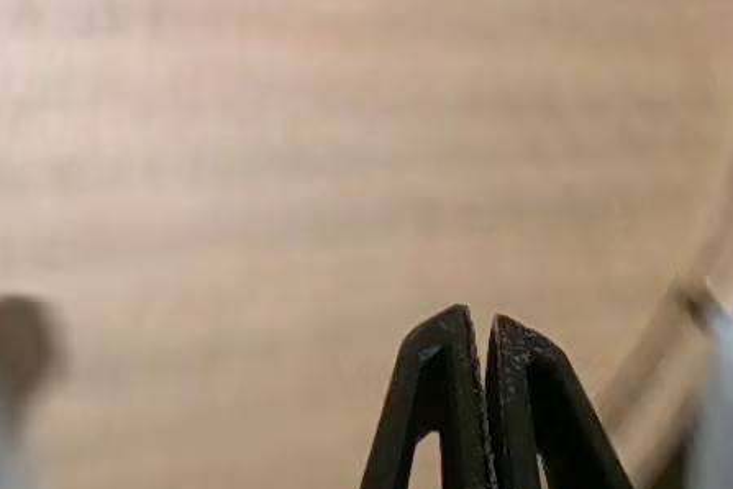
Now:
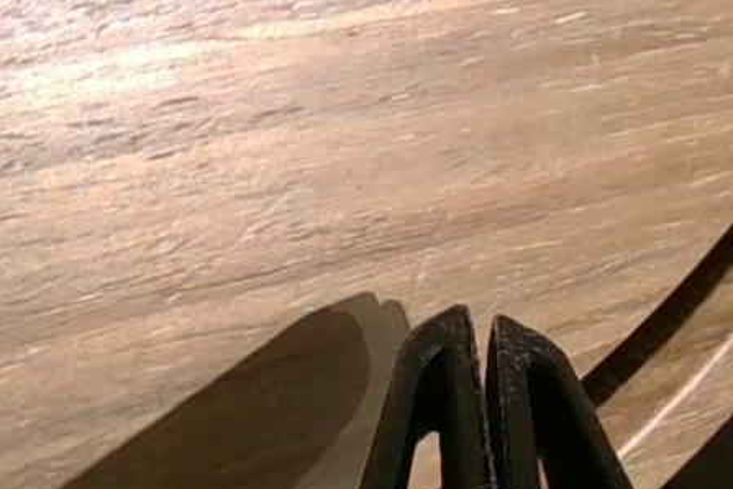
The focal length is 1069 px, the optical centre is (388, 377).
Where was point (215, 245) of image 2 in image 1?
[331, 429]
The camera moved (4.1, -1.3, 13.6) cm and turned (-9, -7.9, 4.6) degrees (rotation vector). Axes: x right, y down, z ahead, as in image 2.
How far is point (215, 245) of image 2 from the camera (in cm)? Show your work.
Match in image 1: (331, 429)
Lens distortion: small
With the camera's turn undone = (331, 429) rotated by (9, 7.9, -4.6) degrees = (476, 259)
Shift in x = 476 − 215 = 261 px
Pixels from centre = 476 − 388 = 88 px
Depth = (focal length × move right − pixels from centre × move ahead) ÷ shift = (1069 × 4.1 − 88 × 13.6) ÷ 261 = (4382.9 − 1196.8) ÷ 261 = 3186.1 ÷ 261 = 12.2 cm
